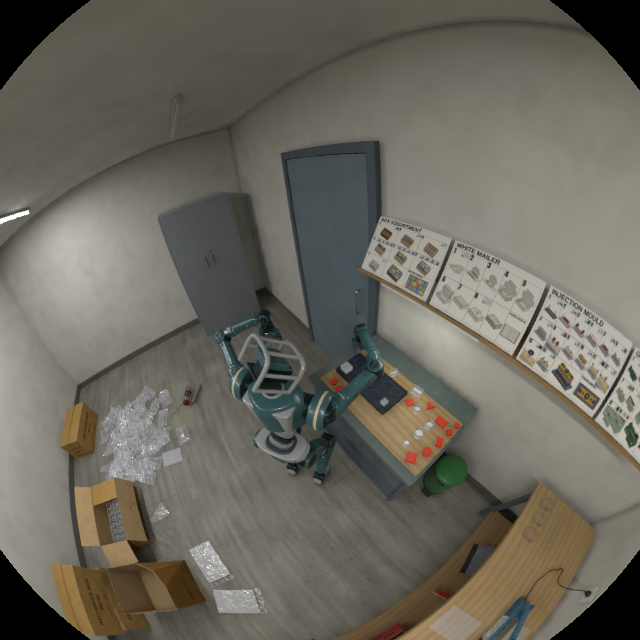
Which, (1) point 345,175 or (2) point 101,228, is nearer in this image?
(1) point 345,175

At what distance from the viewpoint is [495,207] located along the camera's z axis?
660 millimetres

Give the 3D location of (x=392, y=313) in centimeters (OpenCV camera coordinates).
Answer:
(47.5, -4.3, 150.4)

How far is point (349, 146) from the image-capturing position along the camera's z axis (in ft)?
3.439

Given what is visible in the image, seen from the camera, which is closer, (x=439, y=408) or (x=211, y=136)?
(x=439, y=408)

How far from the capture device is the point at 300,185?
64.25 inches

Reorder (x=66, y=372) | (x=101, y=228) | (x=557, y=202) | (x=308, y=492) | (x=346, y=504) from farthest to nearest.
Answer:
1. (x=66, y=372)
2. (x=101, y=228)
3. (x=308, y=492)
4. (x=346, y=504)
5. (x=557, y=202)

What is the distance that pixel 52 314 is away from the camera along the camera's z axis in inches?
71.14

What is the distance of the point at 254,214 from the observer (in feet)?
9.350

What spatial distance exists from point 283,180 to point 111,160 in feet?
6.706

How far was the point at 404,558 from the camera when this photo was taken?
102.5cm

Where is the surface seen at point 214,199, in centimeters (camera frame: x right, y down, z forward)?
(-123.2, -140.8, 233.7)

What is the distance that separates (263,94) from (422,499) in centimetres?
351.4

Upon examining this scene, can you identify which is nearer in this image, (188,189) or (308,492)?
(308,492)

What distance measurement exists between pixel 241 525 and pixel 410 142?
272.3 centimetres

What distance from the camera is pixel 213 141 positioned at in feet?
7.378

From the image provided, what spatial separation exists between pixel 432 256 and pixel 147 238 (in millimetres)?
3219

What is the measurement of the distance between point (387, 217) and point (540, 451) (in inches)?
63.16

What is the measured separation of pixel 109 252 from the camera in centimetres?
213.7

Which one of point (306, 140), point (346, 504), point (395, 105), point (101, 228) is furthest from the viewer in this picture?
point (101, 228)

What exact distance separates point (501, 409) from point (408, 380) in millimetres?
610

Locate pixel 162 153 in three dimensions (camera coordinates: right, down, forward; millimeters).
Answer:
(-1947, -2058, 1958)

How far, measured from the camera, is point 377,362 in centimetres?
107.2
